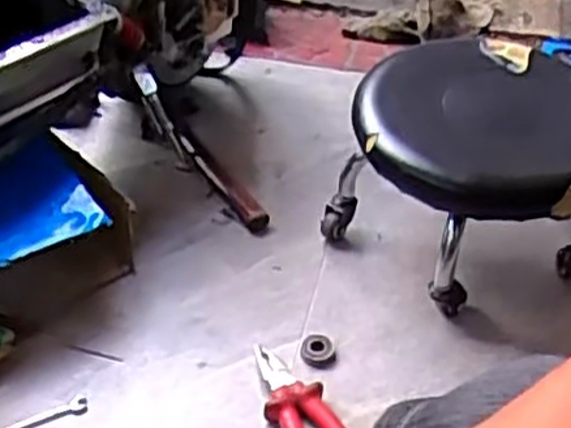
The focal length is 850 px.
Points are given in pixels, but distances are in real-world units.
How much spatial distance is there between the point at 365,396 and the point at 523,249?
29.5cm

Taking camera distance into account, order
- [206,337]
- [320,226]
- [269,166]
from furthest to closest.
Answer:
[269,166] > [320,226] > [206,337]

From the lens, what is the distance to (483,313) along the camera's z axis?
3.300ft

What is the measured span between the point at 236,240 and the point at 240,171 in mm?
125

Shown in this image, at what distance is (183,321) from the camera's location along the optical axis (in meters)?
1.00

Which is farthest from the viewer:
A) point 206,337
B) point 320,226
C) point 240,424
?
point 320,226

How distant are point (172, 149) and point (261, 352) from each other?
41.1cm

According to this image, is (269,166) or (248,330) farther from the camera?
(269,166)

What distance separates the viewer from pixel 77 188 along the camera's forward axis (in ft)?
3.32

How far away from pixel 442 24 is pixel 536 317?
70.5 cm

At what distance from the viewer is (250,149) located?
1247 mm

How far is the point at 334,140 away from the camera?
1272 mm

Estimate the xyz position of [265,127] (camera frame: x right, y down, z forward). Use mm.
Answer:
(-29, -128, 1294)

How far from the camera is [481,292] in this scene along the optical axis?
1.05 meters

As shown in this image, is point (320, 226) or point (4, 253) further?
point (320, 226)

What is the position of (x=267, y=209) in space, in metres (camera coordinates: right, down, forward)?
(-0.023, -0.005, 1.142)

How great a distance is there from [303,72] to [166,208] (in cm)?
42.9

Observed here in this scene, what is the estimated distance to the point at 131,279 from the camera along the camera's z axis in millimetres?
1058

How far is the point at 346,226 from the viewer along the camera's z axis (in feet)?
3.65

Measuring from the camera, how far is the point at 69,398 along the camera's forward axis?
2.997ft

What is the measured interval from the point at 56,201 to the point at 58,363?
18.6 centimetres

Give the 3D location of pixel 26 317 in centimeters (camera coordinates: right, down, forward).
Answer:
(-30.0, 12.2, 99.5)

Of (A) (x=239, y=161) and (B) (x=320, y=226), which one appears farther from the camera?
(A) (x=239, y=161)
